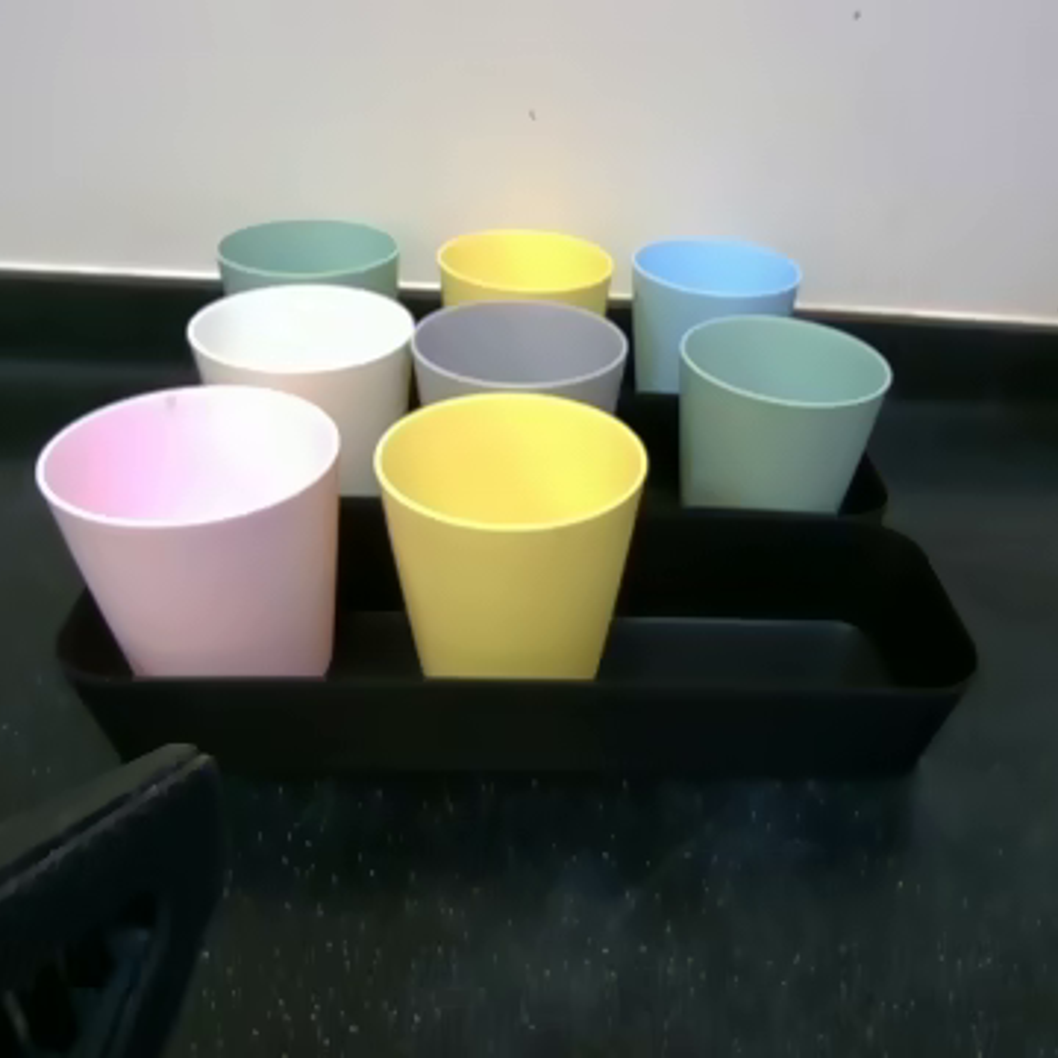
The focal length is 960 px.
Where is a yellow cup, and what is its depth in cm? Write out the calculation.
Location: (512, 468)
Edge pixels: (509, 395), (509, 677)
Span in pixels = 677 - 395 = 282 px
Physical span ≈ 8.4 cm
Distance = focal length * physical span / span in pixels = 960 * 8.4 / 282 = 28.6 cm
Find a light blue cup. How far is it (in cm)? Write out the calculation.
Location: (709, 265)
Edge pixels: (633, 314), (789, 314)
Span in pixels = 789 - 633 = 156 px
Physical span ≈ 6.6 cm
Distance = focal length * physical span / span in pixels = 960 * 6.6 / 156 = 40.6 cm
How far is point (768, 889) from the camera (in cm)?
25.7
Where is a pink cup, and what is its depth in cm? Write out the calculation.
Location: (186, 480)
Edge pixels: (188, 389), (188, 674)
Span in pixels = 674 - 389 = 285 px
Physical span ≈ 8.5 cm
Distance = focal length * physical span / span in pixels = 960 * 8.5 / 285 = 28.6 cm
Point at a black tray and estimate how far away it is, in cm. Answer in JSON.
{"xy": [774, 648], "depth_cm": 33.9}
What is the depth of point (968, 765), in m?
0.30
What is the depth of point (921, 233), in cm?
47.4
